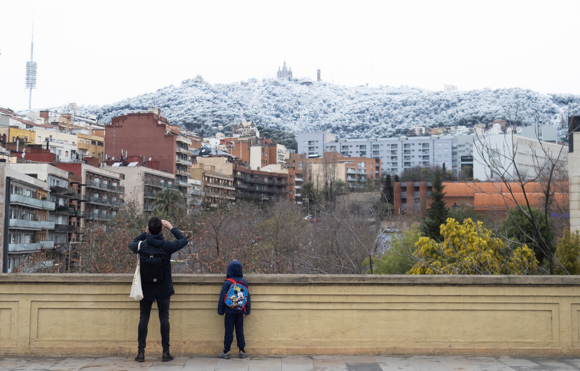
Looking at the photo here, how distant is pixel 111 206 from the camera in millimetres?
72062

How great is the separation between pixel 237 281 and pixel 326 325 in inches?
53.1

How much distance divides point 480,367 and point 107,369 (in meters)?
4.48

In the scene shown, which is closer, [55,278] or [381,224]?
[55,278]

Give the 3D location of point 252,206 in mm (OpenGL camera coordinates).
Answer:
(-4493, -2472, -71250)

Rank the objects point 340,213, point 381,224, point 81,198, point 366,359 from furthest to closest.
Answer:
point 81,198 → point 340,213 → point 381,224 → point 366,359

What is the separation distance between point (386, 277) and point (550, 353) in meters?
2.37

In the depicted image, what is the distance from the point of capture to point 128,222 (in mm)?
39000

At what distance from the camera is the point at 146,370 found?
7074 mm

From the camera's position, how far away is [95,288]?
7945mm

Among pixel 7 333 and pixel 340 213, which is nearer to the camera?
pixel 7 333

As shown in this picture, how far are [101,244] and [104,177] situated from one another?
4461cm

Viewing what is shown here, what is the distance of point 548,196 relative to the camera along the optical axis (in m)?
9.48

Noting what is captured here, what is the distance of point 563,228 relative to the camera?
46.4 meters

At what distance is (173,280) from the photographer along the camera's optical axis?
7.93 m

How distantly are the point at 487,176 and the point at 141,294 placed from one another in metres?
15.3

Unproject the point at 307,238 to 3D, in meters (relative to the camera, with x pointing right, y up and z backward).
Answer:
(1.27, -3.79, -42.78)

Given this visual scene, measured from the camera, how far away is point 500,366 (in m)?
7.25

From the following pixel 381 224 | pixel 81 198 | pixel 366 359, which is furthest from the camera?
pixel 81 198

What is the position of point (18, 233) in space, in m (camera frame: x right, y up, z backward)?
(-25.54, -4.52, -55.91)

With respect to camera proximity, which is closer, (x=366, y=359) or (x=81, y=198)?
(x=366, y=359)

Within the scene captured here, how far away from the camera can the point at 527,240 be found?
38.6 m

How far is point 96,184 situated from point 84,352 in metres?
68.3
